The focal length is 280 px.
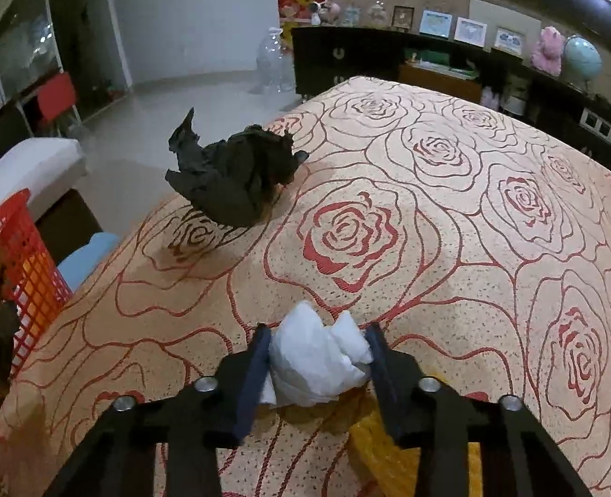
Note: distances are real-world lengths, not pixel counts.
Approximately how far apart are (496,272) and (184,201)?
0.226 metres

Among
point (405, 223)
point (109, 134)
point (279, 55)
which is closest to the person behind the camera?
point (405, 223)

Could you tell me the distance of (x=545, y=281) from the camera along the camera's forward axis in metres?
0.135

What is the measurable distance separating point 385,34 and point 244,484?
1.297 meters

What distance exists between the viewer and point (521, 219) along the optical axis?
173mm

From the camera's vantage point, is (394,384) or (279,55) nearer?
(394,384)

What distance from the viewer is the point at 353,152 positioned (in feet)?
0.778

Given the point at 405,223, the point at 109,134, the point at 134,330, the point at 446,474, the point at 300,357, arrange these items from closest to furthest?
the point at 446,474 < the point at 300,357 < the point at 134,330 < the point at 405,223 < the point at 109,134

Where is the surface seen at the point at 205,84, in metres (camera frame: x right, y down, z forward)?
(-0.845, -1.370, 1.987)

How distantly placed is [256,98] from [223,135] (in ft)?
1.629

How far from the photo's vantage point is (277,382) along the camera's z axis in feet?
0.337

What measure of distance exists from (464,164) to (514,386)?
19.5cm

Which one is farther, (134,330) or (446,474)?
(134,330)

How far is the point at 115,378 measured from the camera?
116 millimetres

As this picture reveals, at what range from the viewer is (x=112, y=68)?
2.512m

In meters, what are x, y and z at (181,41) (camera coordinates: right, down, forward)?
(-1.138, -1.884, 1.878)

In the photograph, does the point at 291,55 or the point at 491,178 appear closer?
the point at 491,178

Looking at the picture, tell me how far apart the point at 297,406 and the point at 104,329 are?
12.4 centimetres

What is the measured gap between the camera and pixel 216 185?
0.493 ft

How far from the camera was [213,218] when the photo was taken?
0.175 m

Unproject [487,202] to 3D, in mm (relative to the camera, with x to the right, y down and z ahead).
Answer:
(140, -37, 186)

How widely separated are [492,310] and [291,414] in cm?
11.7

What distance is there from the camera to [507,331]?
0.118 metres
